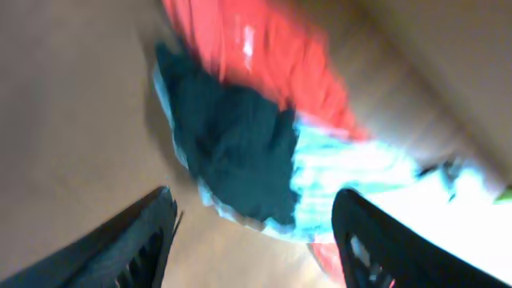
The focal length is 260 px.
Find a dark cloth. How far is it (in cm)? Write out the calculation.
Location: (235, 136)
Edges: (202, 178), (249, 89)
Apparent span = √((249 − 202)² + (178 − 89)²) = 101 px
True span ≈ 13.8 cm
Distance = focal length × true span / apparent span = 260 × 13.8 / 101 = 35.5 cm
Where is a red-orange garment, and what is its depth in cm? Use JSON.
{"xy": [264, 51], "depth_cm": 37.5}
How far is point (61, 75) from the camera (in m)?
0.374
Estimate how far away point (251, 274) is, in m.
0.409
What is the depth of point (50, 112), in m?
0.373
